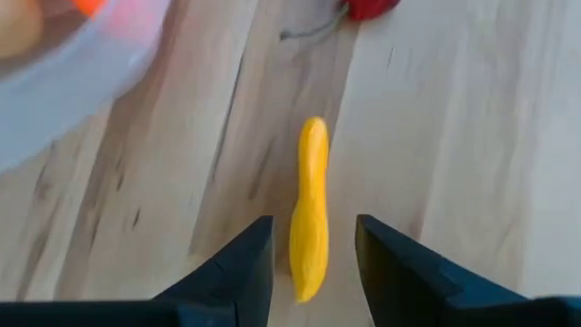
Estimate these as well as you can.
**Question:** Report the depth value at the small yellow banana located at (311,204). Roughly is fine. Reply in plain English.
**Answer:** The range from the camera to the small yellow banana located at (311,204) is 12 centimeters.

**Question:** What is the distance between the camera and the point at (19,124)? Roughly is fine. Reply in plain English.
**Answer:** In camera coordinates, the point at (19,124) has a depth of 12 centimeters.

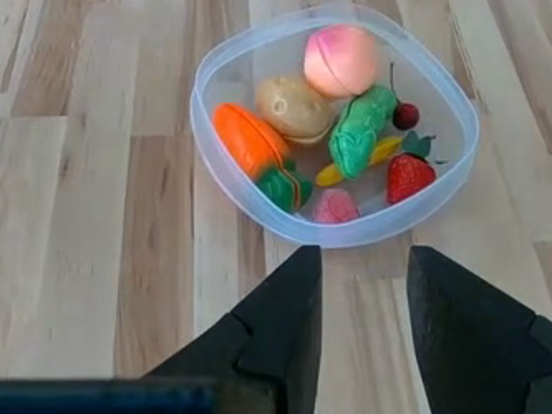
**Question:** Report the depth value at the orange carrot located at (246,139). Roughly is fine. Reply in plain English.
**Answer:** The range from the camera to the orange carrot located at (246,139) is 34 centimeters.

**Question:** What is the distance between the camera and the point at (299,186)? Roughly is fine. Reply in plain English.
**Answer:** In camera coordinates, the point at (299,186) has a depth of 34 centimeters.

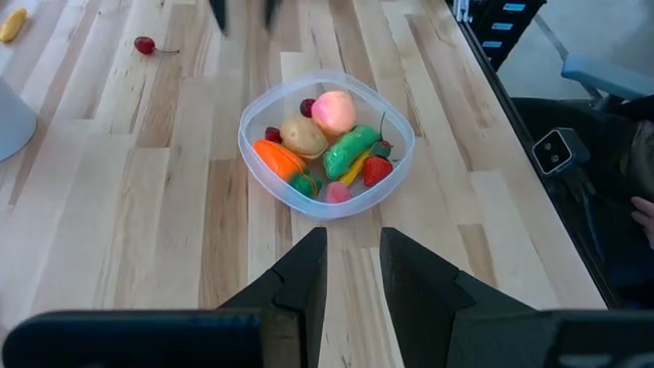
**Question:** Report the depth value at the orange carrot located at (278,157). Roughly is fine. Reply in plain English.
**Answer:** The range from the camera to the orange carrot located at (278,157) is 34 centimeters.

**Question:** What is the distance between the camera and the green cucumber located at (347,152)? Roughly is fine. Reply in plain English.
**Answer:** In camera coordinates, the green cucumber located at (347,152) has a depth of 35 centimeters.

